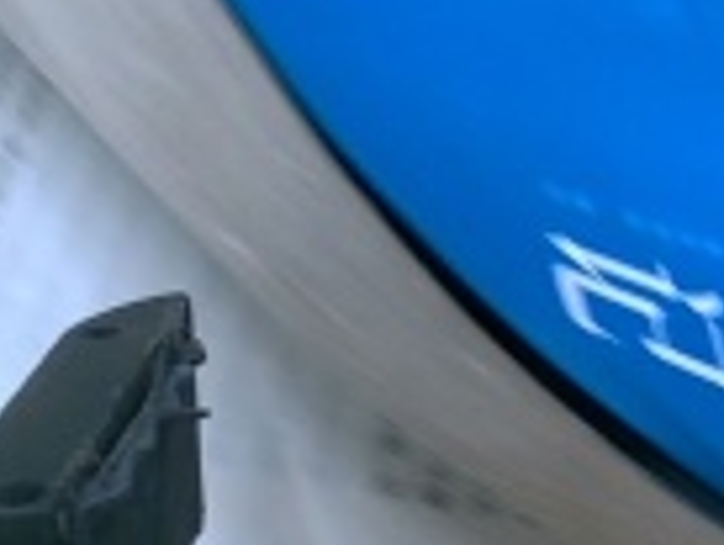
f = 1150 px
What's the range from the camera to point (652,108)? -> The depth is 17 centimetres.
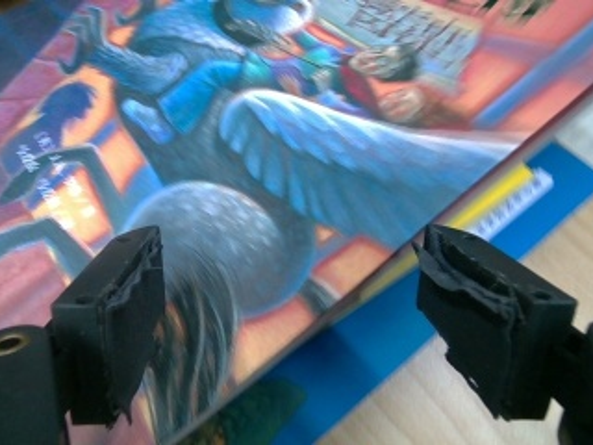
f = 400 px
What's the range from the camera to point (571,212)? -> The depth is 16 centimetres.
